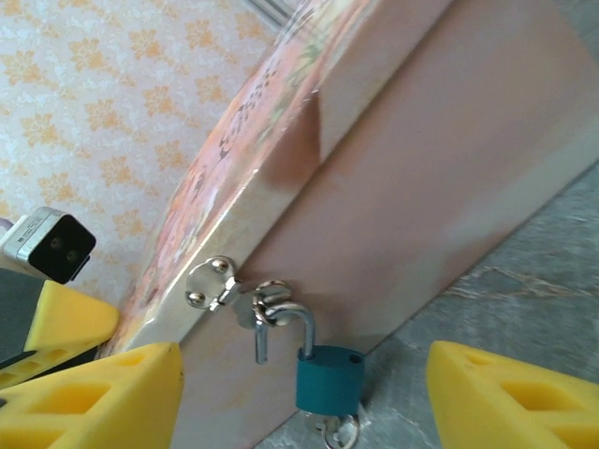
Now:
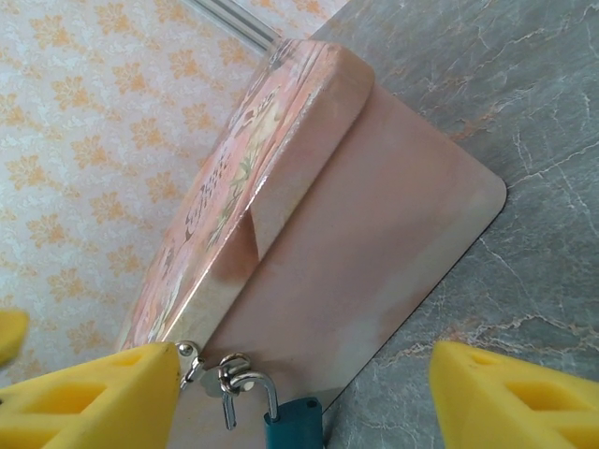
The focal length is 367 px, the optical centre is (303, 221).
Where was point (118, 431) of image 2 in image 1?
on the gripper
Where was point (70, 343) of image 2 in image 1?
hidden
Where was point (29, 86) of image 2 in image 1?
[47, 45]
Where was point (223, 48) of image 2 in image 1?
[239, 21]
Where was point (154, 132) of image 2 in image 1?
[166, 100]
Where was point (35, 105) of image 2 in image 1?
[51, 64]
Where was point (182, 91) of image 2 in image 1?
[197, 61]
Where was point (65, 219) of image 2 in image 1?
[75, 179]
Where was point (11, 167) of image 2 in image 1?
[26, 124]
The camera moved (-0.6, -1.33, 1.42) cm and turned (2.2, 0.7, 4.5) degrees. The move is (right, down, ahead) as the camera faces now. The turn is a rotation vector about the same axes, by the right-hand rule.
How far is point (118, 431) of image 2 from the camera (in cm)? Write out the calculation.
Same point in image 1: it moves with the camera, so can't triangulate
Depth by eye ~ 6.5 cm
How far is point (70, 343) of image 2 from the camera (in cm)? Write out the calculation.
Same point in image 1: hidden, so can't triangulate
Depth by eye ~ 60.4 cm
